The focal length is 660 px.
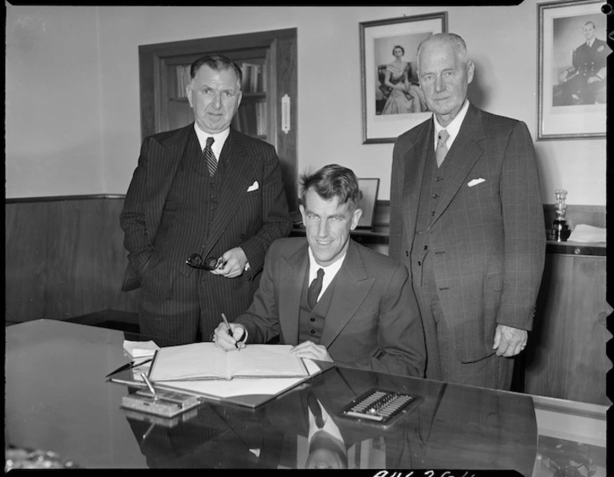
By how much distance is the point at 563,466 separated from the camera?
125cm

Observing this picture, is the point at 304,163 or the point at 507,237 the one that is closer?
the point at 507,237

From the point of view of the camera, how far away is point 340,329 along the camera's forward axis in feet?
6.79

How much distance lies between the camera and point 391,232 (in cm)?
265

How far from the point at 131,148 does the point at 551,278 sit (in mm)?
3702

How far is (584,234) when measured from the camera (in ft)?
11.5

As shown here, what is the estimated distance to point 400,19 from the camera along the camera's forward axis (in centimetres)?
435

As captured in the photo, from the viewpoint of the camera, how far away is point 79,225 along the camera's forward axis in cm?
555

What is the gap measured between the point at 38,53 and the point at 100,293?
2028 mm

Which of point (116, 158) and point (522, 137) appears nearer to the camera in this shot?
point (522, 137)

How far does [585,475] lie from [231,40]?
4.47 metres

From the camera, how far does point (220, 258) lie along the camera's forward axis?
8.54 feet

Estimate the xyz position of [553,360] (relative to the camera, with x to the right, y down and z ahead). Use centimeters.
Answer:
(131, 65, 348)

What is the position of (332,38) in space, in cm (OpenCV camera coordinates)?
(18, -142, 466)

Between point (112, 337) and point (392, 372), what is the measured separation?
37.4 inches

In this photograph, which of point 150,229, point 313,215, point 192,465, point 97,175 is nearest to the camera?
point 192,465

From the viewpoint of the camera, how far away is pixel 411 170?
2.52m

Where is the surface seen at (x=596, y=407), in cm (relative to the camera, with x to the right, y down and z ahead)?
(67, 39, 151)

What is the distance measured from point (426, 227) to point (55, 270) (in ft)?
12.7

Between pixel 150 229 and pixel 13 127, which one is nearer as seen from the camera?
pixel 150 229

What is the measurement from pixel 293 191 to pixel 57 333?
2.81 metres

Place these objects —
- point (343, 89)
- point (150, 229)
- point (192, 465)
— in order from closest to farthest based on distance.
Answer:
point (192, 465) → point (150, 229) → point (343, 89)

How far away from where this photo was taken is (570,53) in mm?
3771
